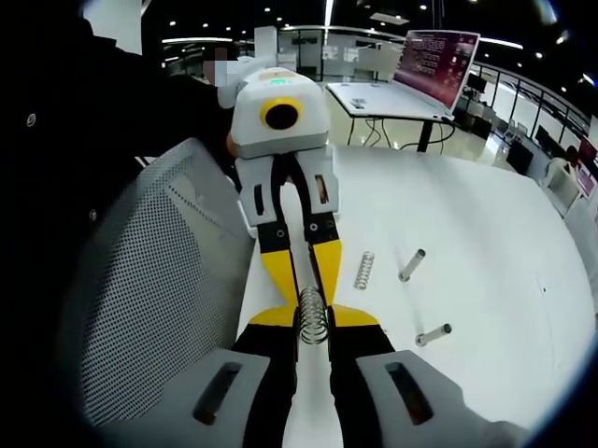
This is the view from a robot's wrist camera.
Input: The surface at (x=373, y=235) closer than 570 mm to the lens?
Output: yes
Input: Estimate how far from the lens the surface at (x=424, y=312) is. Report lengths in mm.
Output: 200
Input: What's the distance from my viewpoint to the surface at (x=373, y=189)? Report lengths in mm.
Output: 373
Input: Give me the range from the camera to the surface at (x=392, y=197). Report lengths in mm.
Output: 357
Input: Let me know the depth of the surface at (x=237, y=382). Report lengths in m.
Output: 0.042
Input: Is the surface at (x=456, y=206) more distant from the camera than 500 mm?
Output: no
